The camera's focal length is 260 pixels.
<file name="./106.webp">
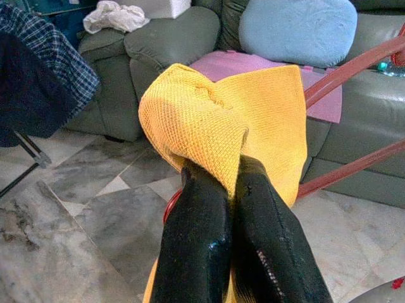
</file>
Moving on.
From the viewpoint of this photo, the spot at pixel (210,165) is 7.2 cm away.
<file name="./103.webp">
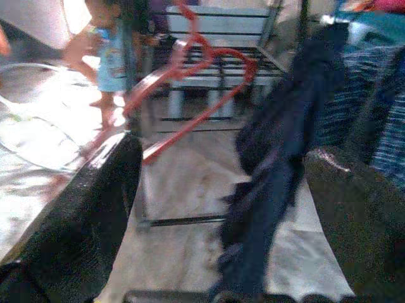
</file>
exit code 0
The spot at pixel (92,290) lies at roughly 6.9 cm from the camera.
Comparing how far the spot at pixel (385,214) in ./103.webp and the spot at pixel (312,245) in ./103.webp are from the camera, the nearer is the spot at pixel (385,214) in ./103.webp.
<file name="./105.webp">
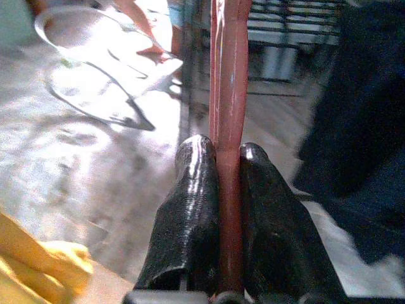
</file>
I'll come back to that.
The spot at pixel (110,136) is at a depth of 109.6 cm.
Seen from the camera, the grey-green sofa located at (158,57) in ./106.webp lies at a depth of 91.1 cm.
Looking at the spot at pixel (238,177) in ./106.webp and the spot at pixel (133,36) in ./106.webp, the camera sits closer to the spot at pixel (238,177) in ./106.webp.
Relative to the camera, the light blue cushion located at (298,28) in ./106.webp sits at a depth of 102.1 cm.
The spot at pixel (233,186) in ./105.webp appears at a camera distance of 7.7 cm.
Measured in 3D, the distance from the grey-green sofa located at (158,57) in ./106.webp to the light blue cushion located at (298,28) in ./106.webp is 57.6 cm.
